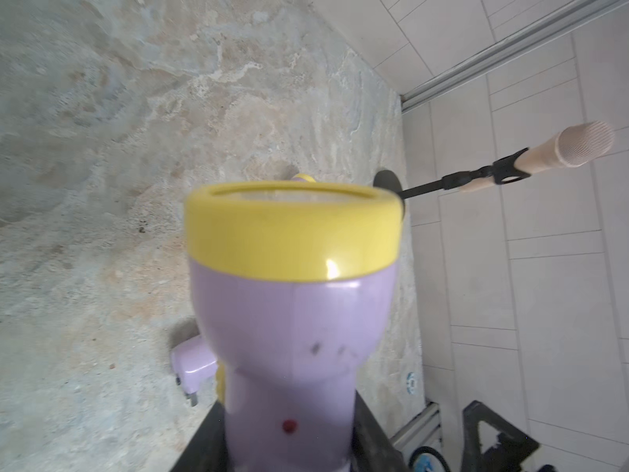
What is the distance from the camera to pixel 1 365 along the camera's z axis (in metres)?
0.149

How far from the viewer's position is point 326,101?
0.462m

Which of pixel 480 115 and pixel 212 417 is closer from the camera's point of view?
pixel 212 417

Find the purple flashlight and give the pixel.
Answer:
(289, 327)

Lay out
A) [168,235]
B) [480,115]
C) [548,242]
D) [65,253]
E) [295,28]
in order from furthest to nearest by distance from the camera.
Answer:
1. [480,115]
2. [548,242]
3. [295,28]
4. [168,235]
5. [65,253]

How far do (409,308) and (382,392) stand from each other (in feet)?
0.604

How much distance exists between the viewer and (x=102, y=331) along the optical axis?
191mm

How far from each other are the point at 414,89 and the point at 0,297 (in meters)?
0.828

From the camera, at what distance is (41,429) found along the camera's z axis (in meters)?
0.158

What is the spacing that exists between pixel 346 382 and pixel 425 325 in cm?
70.1

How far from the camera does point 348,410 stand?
7.3 centimetres

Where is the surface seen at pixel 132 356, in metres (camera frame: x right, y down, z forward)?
(-0.153, 0.095, 0.204)

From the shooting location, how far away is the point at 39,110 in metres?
0.183

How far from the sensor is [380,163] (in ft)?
1.921

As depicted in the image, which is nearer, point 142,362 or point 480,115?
point 142,362

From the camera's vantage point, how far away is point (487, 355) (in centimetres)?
61.2

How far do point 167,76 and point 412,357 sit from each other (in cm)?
62.2

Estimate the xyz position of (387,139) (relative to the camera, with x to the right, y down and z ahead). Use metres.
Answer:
(0.159, -0.203, 0.627)
